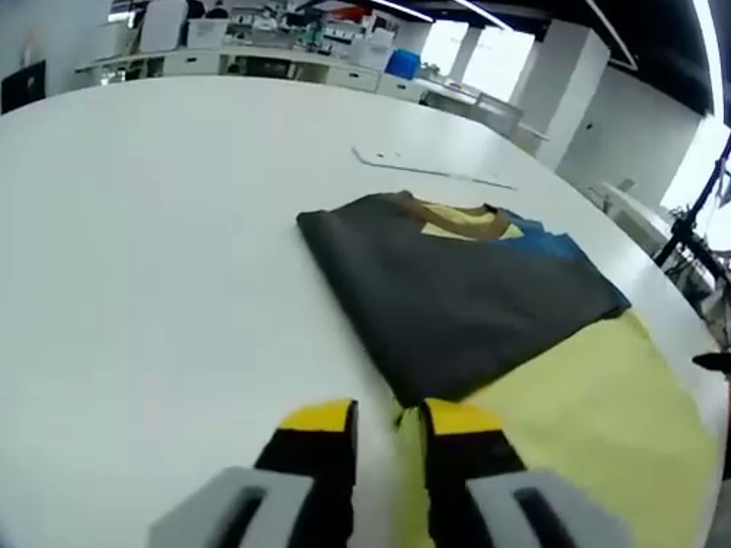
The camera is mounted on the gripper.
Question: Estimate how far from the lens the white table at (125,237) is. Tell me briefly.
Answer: The white table at (125,237) sits 0.165 m from the camera.

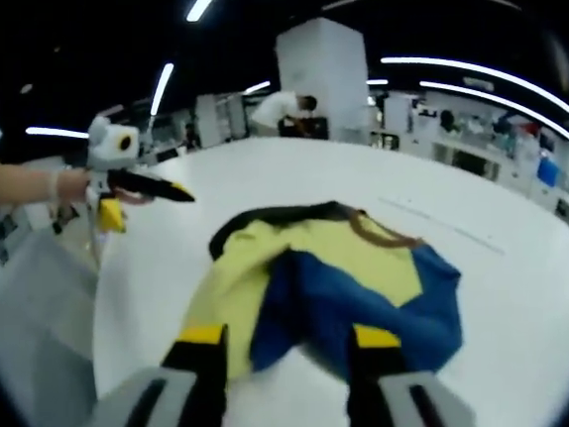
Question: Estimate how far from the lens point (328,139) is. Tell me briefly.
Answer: Point (328,139) sits 2.670 m from the camera.

